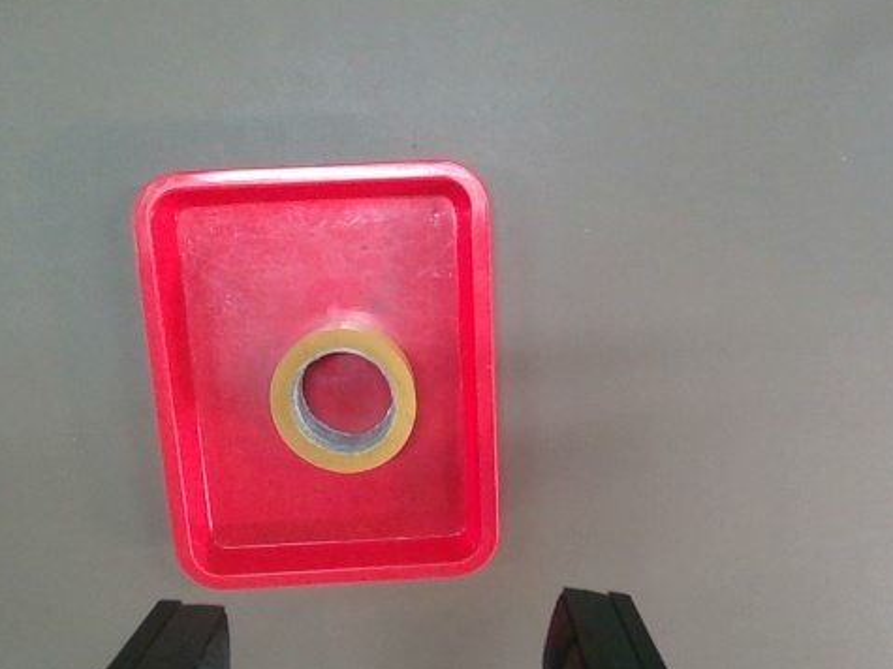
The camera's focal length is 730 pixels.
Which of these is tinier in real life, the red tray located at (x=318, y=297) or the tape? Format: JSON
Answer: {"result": "tape"}
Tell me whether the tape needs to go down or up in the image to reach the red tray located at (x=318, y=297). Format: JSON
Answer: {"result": "up"}
